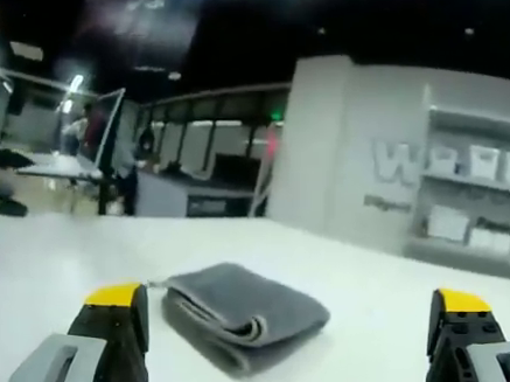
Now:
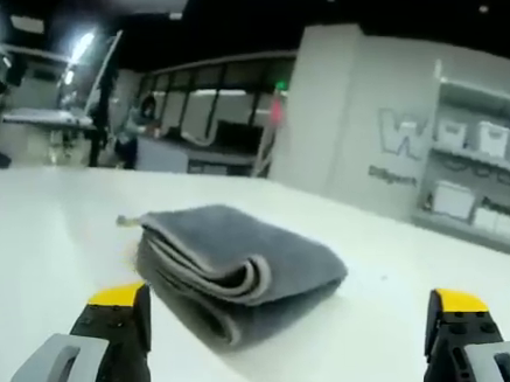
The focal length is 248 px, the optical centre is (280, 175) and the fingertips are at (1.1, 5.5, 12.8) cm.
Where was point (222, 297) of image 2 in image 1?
[235, 341]
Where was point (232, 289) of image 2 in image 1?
[242, 337]
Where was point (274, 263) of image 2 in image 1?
[273, 315]
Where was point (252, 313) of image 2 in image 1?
[258, 350]
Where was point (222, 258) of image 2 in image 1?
[233, 312]
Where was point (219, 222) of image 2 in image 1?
[228, 279]
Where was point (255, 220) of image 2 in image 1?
[256, 275]
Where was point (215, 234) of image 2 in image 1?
[225, 289]
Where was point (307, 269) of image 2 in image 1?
[298, 317]
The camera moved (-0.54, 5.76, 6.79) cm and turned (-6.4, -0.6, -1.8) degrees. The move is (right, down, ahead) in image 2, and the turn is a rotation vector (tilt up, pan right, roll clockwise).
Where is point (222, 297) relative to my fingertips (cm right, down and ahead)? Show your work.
Match in image 1: (235, 341)
Lens distortion: too large to triangulate
Depth ≈ 16.5 cm
Right of the camera ≈ -4.3 cm
Down from the camera ≈ 9.1 cm
From the fingertips = (right, down, depth) - fingertips = (-4.3, 9.1, 16.5) - (1.1, 5.5, 12.8) = (-5.4, 3.6, 3.7) cm
Would the fingertips close on that exact spot? no
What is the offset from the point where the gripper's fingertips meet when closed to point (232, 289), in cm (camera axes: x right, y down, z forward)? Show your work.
Match in image 1: (242, 337)
Lens distortion: too large to triangulate
Depth ≈ 16.3 cm
Right of the camera ≈ -3.4 cm
Down from the camera ≈ 8.2 cm
From the fingertips = (right, down, depth) - fingertips = (-3.4, 8.2, 16.3) - (1.1, 5.5, 12.8) = (-4.5, 2.7, 3.5) cm
Would the fingertips close on that exact spot? no
